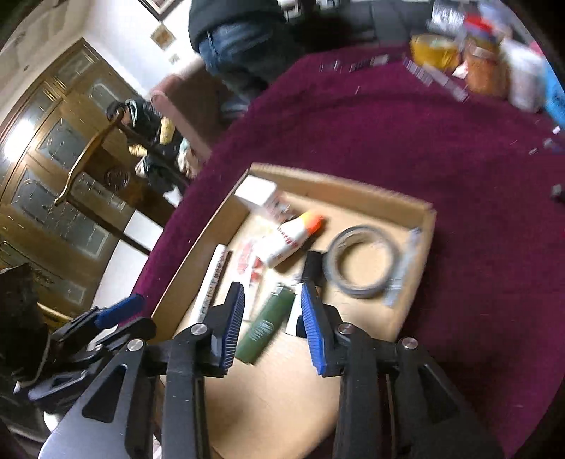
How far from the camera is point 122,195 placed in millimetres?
692

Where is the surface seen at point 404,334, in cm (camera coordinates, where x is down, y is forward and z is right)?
(7.7, 12.7, 10.0)

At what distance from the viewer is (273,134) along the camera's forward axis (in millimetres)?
323

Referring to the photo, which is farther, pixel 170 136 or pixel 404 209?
pixel 170 136

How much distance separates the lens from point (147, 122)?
4.193 ft

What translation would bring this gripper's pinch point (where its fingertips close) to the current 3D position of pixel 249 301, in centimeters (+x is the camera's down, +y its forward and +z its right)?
(3.0, 6.9, -2.2)

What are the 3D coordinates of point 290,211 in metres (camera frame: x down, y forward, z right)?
(-0.020, 0.221, 0.020)

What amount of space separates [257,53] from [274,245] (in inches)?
28.84

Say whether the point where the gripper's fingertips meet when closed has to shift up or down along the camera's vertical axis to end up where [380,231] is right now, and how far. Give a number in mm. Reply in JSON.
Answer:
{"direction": "up", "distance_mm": 36}

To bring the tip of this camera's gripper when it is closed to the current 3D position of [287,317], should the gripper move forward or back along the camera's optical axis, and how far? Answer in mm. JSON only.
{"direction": "forward", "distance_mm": 47}

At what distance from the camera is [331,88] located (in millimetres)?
324

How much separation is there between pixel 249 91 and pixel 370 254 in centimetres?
85.5

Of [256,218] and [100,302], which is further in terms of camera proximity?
[100,302]

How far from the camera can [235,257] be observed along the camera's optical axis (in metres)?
0.240

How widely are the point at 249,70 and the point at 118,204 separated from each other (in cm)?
255.0

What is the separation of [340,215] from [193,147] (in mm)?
1344

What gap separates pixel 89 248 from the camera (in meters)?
2.052

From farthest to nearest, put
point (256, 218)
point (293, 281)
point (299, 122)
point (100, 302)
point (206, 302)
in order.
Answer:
1. point (100, 302)
2. point (299, 122)
3. point (256, 218)
4. point (206, 302)
5. point (293, 281)

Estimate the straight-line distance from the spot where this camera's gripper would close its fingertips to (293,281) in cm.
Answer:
6.6

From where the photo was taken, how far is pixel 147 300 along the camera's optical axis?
0.278 m

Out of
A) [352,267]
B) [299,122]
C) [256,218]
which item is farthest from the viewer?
[299,122]

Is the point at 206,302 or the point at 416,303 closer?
the point at 416,303

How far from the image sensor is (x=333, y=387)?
13.0cm

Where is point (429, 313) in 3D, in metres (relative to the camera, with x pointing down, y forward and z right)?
(0.062, 0.123, 0.120)

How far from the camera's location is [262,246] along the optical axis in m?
0.190

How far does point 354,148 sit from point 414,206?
0.129m

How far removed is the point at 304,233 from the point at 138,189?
0.786 meters
